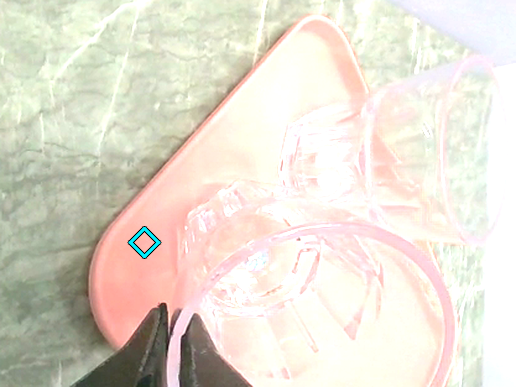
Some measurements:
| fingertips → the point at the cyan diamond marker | 2.3 inches |
